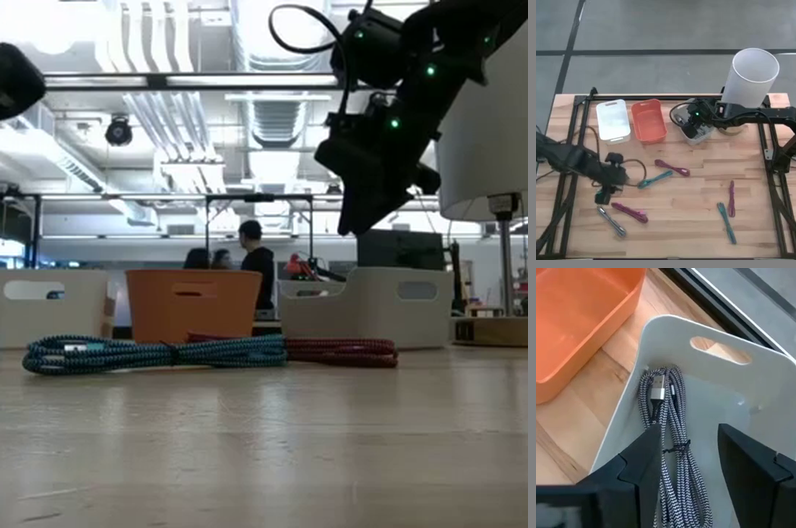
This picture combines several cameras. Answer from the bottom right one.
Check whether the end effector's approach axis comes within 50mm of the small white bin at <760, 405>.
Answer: No
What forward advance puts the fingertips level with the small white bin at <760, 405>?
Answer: Roughly 125mm ahead of the tips.
